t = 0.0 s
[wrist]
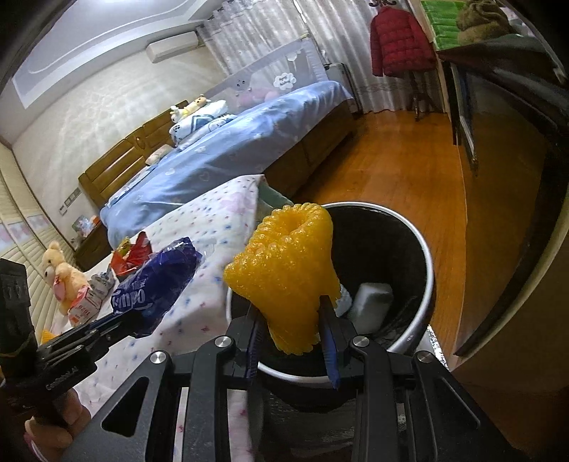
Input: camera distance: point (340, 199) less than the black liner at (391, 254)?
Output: no
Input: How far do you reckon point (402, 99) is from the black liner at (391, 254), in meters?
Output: ~2.267 meters
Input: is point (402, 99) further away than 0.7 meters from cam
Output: yes
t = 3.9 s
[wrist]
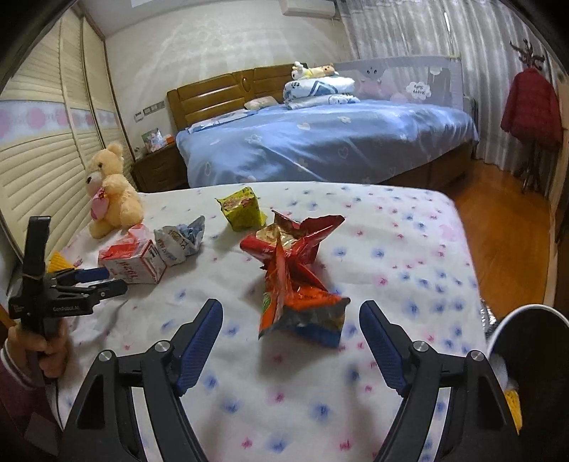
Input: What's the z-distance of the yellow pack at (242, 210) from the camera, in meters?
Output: ~0.250 meters
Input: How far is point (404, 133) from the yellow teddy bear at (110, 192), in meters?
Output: ~0.907 meters
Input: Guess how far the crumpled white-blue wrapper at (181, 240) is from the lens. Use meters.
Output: ~0.231 meters
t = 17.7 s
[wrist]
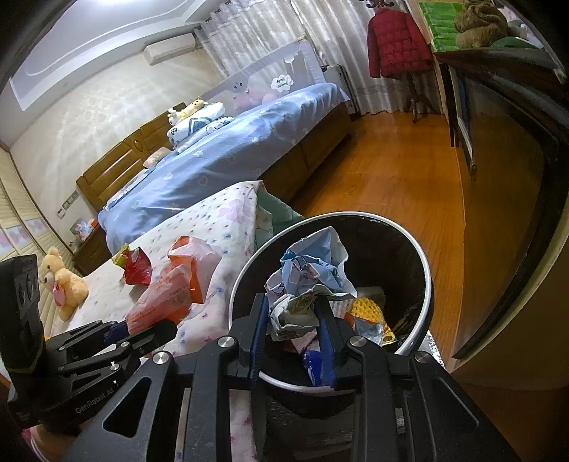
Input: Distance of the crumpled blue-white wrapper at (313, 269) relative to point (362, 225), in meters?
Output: ~0.137 meters
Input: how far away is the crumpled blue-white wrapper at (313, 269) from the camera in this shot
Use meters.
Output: ~0.122 meters
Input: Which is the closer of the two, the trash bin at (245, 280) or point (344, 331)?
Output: point (344, 331)
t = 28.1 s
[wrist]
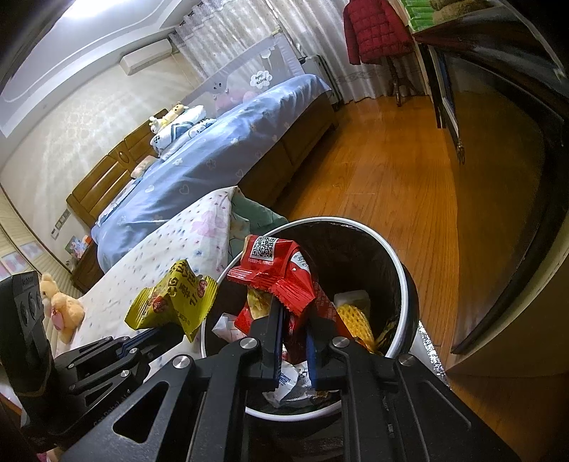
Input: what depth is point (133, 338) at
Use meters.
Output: ~0.129 meters
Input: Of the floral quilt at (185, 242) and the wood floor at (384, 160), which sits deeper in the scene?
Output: the wood floor
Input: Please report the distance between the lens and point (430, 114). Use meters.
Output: ~1.122 meters
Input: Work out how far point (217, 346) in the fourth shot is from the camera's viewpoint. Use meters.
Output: ~0.191 meters
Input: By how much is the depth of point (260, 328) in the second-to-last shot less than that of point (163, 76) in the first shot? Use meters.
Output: 1.773 meters
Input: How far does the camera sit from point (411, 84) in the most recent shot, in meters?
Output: ~1.359 meters
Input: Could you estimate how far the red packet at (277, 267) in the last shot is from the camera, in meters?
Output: ~0.116 meters
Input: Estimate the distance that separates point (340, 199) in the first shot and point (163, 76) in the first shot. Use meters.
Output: ~2.849 meters
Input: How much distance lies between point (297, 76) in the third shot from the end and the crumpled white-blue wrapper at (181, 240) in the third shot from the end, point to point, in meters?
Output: ~1.758 meters
